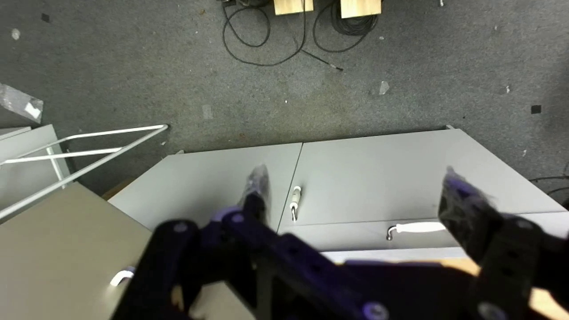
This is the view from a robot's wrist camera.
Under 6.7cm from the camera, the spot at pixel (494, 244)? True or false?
false
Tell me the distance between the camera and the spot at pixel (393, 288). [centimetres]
8.6cm
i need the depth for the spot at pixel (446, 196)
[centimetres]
15.5cm
